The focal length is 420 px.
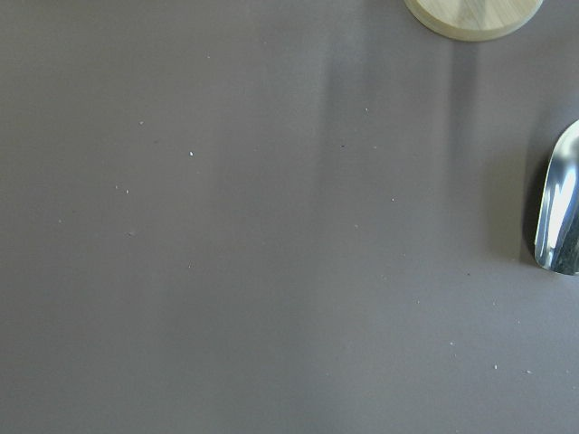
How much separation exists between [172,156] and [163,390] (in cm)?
22.1

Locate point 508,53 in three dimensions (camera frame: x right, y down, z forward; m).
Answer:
(0.216, -0.160, 0.413)

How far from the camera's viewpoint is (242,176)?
0.409 meters

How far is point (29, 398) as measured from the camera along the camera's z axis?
0.390 meters

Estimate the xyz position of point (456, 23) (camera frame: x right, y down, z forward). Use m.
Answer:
(0.162, -0.188, 0.409)

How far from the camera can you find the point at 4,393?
391 millimetres

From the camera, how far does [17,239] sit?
16.18 inches

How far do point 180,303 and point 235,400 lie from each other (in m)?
0.102

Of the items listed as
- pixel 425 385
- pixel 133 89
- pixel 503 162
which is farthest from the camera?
pixel 133 89

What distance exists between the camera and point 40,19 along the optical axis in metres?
0.443

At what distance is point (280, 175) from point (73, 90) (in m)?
0.232

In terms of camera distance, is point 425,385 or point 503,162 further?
point 503,162

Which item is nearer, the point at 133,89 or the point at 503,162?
the point at 503,162

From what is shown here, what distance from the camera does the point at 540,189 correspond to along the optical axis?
0.393 meters

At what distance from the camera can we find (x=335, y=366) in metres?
0.381

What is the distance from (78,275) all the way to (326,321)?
242 mm

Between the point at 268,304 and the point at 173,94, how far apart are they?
0.756ft

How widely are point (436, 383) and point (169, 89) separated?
0.380m

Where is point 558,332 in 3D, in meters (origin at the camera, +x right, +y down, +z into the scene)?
(0.241, 0.105, 0.375)

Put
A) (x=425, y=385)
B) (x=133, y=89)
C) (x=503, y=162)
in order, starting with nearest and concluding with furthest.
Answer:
(x=425, y=385), (x=503, y=162), (x=133, y=89)

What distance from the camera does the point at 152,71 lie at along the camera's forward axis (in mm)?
429

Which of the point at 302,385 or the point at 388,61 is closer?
the point at 302,385

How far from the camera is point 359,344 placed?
0.382 metres
